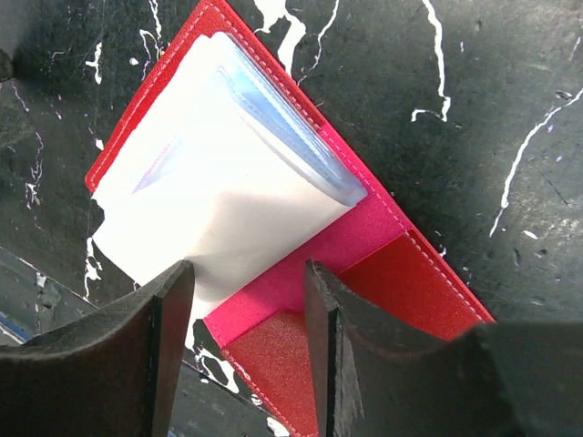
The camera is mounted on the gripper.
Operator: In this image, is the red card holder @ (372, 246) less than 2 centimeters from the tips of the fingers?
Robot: No.
